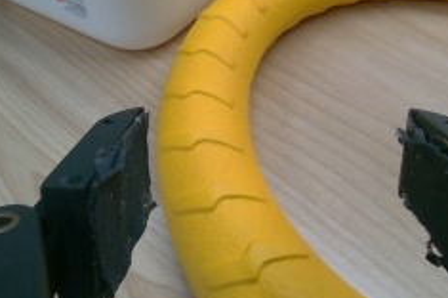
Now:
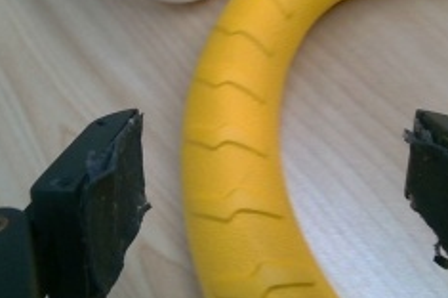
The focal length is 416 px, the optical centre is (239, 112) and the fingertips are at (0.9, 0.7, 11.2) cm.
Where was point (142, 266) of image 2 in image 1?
[130, 296]
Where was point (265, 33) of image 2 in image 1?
[226, 50]
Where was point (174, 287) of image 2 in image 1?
out of view
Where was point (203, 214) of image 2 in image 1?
[186, 210]
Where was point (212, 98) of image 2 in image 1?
[182, 107]
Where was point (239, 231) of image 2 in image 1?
[225, 217]
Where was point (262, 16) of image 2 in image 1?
[220, 37]
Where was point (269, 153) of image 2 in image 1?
[244, 148]
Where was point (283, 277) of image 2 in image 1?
[275, 252]
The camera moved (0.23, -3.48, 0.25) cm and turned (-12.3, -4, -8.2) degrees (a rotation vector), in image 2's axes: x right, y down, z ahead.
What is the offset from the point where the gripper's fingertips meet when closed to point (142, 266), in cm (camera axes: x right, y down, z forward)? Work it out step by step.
Same point in image 1: (130, 296)
Lens distortion: small
With the camera's turn undone = (130, 296) rotated by (12.3, 4, 8.2) degrees = (149, 182)
Disparity in y = 182 - 266 = -84 px
Pixels from centre = 182 - 112 = 70 px
Depth = (focal length * move down - pixels from centre * move ahead) / disparity = (416 * (-3.48) - 70 * 0.25) / (-84) = (-1447.68 - 17.5) / (-84) = -1465.18 / (-84) = 17.4 cm
Right of the camera = (x - centre x) * depth / focal length = (142 - 239) * 17.4 / 416 = -4.1 cm
Down from the camera = (y - centre y) * depth / focal length = (266 - 112) * 17.4 / 416 = 6.4 cm
Offset = (right, down, depth) - fingertips = (-4.1, 6.4, 17.4) - (0.9, 0.7, 11.2) = (-5.0, 5.7, 6.2) cm
Is that point where the fingertips would close? no
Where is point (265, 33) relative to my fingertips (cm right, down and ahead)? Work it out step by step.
Same point in image 1: (226, 50)
Lens distortion: small
With the camera's turn undone = (226, 50) rotated by (12.3, 4, 8.2) degrees = (271, -45)
Disparity in y = -45 - 33 = -78 px
Pixels from centre = -45 - 112 = -157 px
Depth = (focal length * move down - pixels from centre * move ahead) / disparity = (416 * (-3.48) - (-157) * 0.25) / (-78) = (-1447.68 - (-39.25)) / (-78) = -1408.43 / (-78) = 18.1 cm
Right of the camera = (x - centre x) * depth / focal length = (265 - 239) * 18.1 / 416 = 1.1 cm
Down from the camera = (y - centre y) * depth / focal length = (33 - 112) * 18.1 / 416 = -3.4 cm
Offset = (right, down, depth) - fingertips = (1.1, -3.4, 18.1) - (0.9, 0.7, 11.2) = (0.2, -4.1, 6.9) cm
Is that point where the fingertips would close? no
